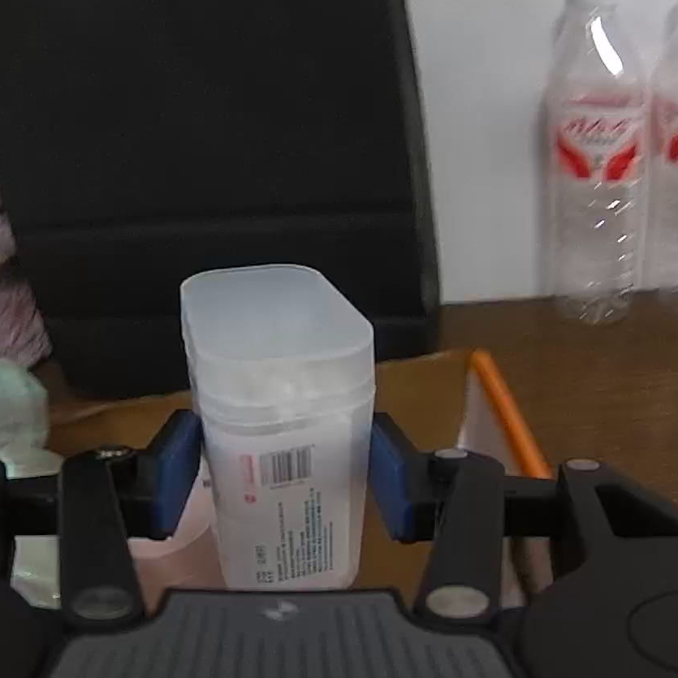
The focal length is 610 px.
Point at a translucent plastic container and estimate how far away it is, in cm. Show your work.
Pixel: (282, 426)
Edges: (203, 434), (371, 421)
Apparent size = sqrt((371 - 203)^2 + (434 - 421)^2) = 169 px
True size: about 3.5 cm
Distance = focal length * true size / apparent size = 610 * 3.5 / 169 = 12.6 cm
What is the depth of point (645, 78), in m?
0.31
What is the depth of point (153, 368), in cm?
37.8
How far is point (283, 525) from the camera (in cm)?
12.7
